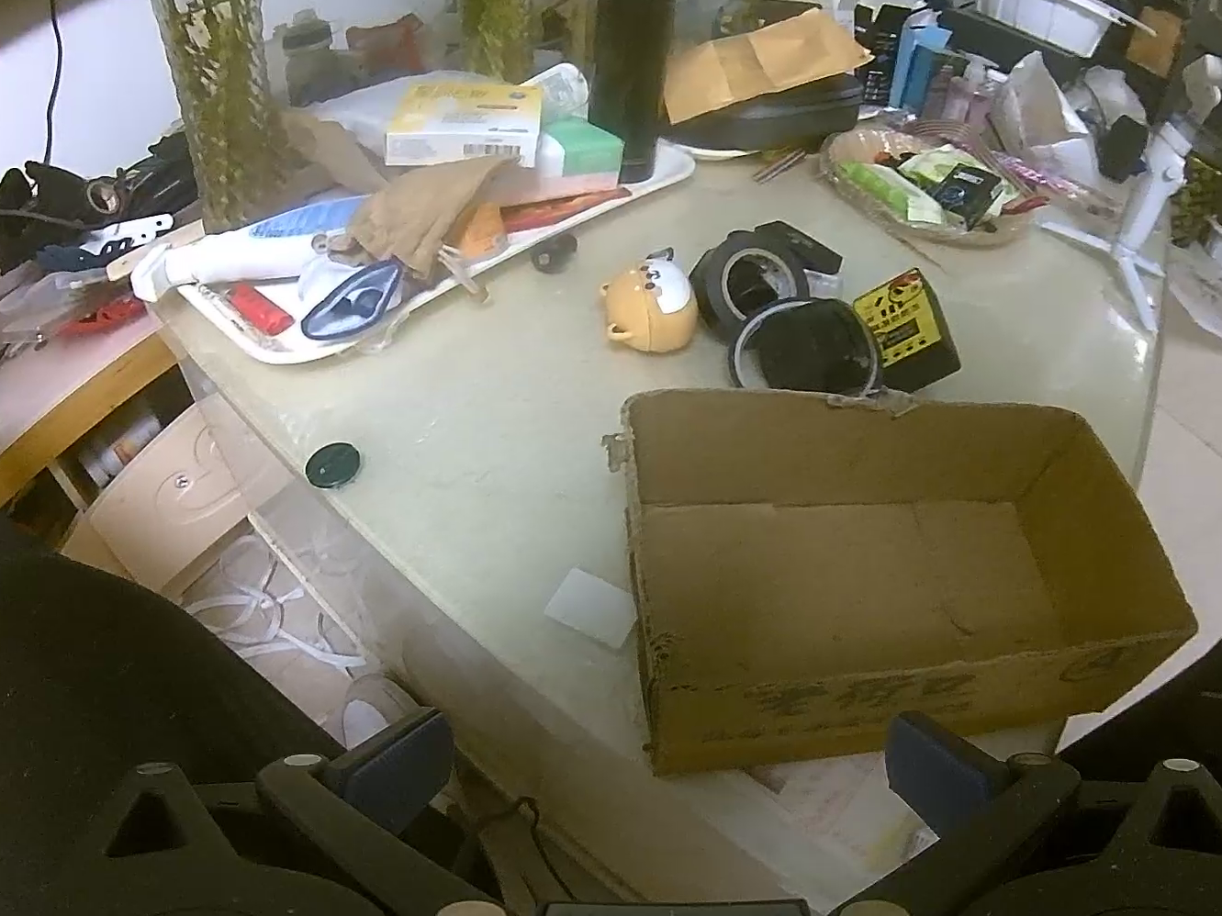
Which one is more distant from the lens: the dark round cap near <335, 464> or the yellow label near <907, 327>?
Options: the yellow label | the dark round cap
the yellow label
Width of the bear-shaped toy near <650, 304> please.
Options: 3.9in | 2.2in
2.2in
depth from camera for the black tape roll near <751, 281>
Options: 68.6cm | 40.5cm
40.5cm
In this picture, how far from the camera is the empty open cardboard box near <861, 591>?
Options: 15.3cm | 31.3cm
31.3cm
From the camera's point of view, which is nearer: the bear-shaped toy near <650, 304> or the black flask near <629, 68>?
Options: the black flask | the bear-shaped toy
the bear-shaped toy
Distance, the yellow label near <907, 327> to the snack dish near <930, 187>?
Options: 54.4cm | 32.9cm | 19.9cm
32.9cm
